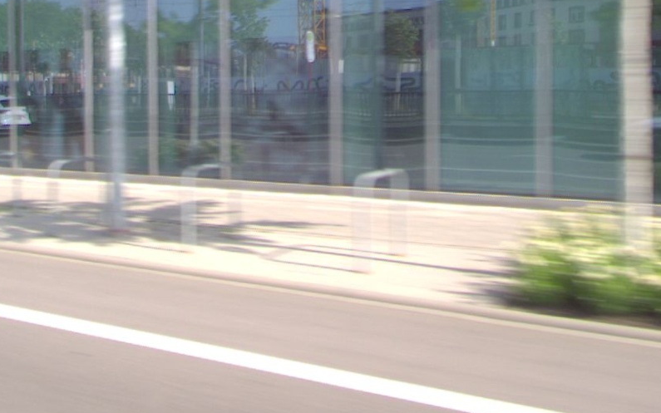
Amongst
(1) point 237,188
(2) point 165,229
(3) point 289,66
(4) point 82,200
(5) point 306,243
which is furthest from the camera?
(3) point 289,66

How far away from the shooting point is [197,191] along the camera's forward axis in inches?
506

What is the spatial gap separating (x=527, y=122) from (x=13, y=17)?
777 inches

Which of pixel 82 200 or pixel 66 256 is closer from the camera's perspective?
pixel 66 256

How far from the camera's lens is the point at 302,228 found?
9.87 metres

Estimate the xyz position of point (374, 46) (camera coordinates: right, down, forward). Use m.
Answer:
(0.82, -2.93, 15.40)

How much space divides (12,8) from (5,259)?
8.53 m

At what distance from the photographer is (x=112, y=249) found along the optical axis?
8.59 m

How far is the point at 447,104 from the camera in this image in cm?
3252

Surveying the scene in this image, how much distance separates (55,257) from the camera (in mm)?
8333

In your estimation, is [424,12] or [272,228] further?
[424,12]

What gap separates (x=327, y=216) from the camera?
1055 centimetres

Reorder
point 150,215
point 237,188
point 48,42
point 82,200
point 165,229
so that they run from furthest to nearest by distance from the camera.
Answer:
point 48,42, point 237,188, point 82,200, point 150,215, point 165,229

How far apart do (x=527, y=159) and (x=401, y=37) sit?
30.7 meters

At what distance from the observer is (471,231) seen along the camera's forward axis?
9548mm

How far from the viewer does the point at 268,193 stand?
41.1ft

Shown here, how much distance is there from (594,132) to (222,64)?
541 inches

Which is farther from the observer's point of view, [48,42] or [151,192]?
[48,42]

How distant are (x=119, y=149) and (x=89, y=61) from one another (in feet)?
18.2

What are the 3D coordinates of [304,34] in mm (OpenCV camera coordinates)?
(-1198, -7577, 36827)

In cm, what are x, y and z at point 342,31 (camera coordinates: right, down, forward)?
(18, -248, 1190)

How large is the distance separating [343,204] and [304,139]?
52.2 feet

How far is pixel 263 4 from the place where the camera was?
57.9ft
